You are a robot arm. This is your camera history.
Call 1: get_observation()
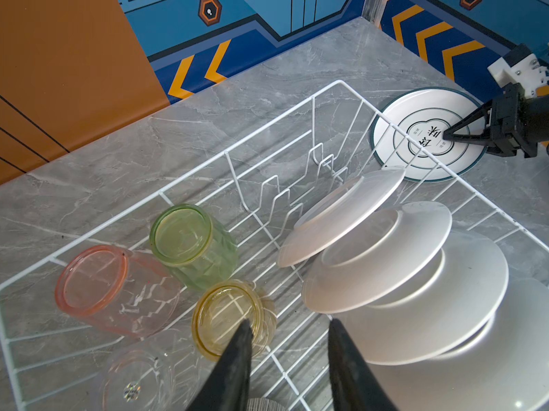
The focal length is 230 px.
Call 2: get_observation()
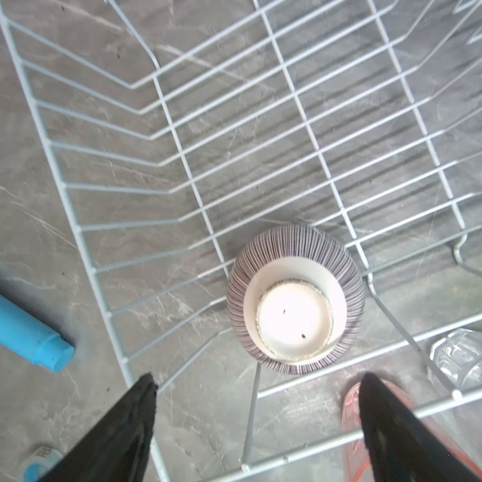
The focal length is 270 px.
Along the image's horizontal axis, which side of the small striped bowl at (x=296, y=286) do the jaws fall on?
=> left
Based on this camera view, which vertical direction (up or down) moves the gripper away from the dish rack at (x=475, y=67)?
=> down
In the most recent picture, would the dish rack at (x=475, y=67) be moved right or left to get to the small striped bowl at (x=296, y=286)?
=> left
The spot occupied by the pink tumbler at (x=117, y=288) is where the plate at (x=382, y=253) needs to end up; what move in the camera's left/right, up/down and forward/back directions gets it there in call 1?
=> left 9.5 inches, down 1.3 inches and forward 0.2 inches
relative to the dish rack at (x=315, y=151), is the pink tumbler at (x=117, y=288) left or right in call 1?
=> left
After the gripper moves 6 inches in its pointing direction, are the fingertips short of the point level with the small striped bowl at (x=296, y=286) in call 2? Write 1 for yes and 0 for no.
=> 0
